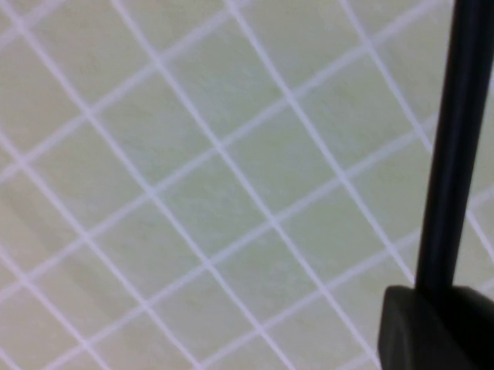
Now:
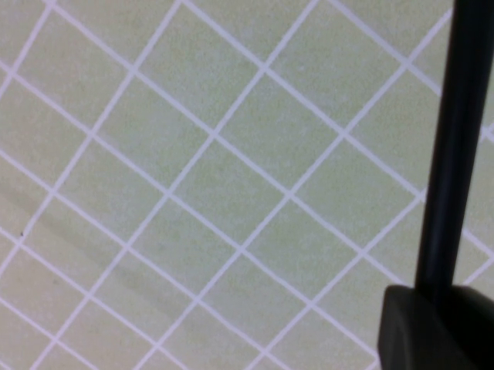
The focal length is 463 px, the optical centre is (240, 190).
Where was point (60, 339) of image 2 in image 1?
out of view
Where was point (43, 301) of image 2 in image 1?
out of view
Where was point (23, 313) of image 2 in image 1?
out of view
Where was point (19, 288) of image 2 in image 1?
out of view
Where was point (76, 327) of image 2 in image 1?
out of view
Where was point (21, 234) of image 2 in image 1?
out of view
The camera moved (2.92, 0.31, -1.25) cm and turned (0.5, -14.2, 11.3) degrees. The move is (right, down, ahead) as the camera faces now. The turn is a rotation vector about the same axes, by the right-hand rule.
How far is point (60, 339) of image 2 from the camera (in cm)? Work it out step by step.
Same point in image 1: out of view, so can't triangulate
Depth ≈ 27.8 cm
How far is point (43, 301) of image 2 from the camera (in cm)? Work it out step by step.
Same point in image 1: out of view, so can't triangulate
Depth ≈ 27.0 cm
